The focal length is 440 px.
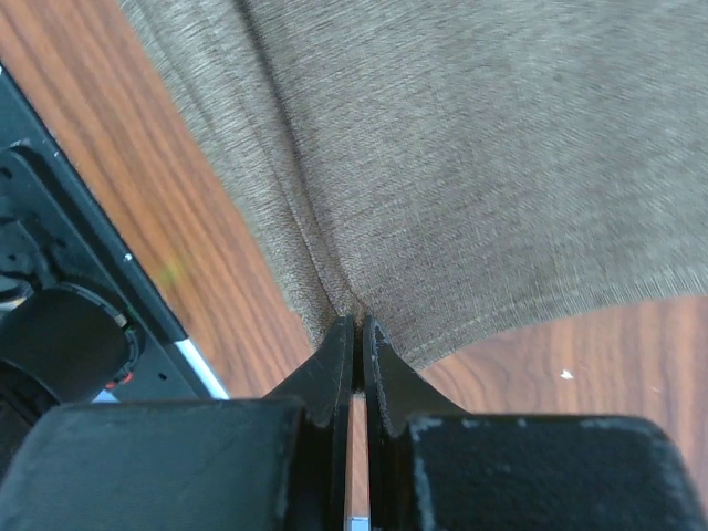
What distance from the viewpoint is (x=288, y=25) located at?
15.0 centimetres

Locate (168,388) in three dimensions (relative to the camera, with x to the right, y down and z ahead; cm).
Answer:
(-12.8, 7.7, 28.4)

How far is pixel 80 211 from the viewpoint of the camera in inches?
8.82

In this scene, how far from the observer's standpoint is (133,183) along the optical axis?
21.1 centimetres

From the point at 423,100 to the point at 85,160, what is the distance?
0.541ft

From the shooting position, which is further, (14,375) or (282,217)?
(14,375)

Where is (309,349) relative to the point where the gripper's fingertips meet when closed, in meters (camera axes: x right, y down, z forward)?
(-0.030, 0.026, 0.102)

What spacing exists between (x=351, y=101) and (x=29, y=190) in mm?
169

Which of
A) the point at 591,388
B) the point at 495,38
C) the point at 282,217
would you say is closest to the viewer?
the point at 495,38

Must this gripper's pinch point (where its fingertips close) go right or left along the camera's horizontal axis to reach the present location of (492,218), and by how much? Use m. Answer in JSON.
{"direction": "right", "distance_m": 0.052}

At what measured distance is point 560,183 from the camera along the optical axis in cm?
16.2

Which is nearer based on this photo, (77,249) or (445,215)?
(445,215)

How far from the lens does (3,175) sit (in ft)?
0.682

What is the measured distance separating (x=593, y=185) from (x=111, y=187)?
0.218 meters

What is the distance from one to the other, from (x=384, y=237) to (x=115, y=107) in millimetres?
132

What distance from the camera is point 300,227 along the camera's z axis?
0.563 feet

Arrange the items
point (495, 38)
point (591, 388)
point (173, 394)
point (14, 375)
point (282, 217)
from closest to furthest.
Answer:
1. point (495, 38)
2. point (282, 217)
3. point (14, 375)
4. point (591, 388)
5. point (173, 394)

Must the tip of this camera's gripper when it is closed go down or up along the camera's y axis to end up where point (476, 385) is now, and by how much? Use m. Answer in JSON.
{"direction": "down", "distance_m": 0.045}

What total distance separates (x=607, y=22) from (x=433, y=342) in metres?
0.128

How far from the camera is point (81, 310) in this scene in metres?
0.223

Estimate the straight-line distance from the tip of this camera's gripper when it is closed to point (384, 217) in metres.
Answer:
0.047

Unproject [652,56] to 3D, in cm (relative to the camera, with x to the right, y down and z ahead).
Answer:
(9.2, -6.9, 13.7)

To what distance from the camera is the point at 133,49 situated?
0.566ft

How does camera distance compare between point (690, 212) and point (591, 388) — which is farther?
point (591, 388)

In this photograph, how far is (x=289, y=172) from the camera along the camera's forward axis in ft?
0.548

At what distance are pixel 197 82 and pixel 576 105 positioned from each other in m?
0.136

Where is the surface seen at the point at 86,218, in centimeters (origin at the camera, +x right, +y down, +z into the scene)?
(-14.5, -2.8, 22.7)
